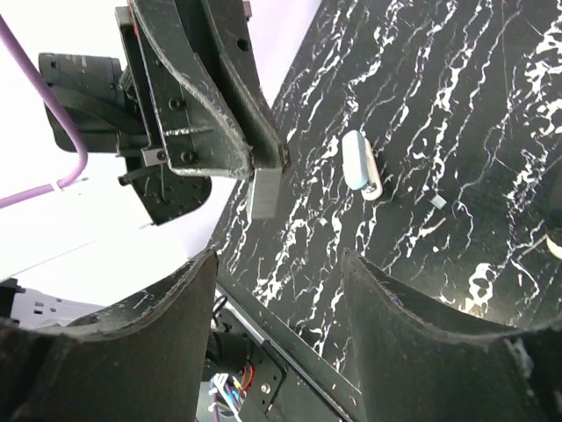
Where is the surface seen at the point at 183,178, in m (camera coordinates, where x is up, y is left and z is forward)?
(0.032, 0.087, 0.297)

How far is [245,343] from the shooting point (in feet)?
1.821

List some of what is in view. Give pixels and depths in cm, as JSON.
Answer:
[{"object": "staples", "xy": [263, 193], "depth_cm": 15.3}, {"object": "stapler", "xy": [360, 163], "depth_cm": 46.5}]

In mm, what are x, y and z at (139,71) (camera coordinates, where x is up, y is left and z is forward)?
(84, 86, 201)

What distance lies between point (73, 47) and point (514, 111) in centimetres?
66.3

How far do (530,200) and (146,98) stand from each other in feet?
1.220

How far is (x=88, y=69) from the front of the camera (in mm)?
241

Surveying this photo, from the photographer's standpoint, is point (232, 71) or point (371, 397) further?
point (232, 71)

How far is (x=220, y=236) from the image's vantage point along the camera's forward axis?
74.4 cm

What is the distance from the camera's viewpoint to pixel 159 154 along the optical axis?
0.215 m

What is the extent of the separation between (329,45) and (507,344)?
73.4 cm

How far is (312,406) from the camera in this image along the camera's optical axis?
454 millimetres

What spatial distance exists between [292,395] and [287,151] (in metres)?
0.432

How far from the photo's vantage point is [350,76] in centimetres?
61.0

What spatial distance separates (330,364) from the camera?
45.6 cm

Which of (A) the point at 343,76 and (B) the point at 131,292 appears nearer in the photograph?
(A) the point at 343,76

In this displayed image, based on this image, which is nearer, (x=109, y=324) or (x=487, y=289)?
(x=109, y=324)

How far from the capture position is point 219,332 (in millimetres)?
540
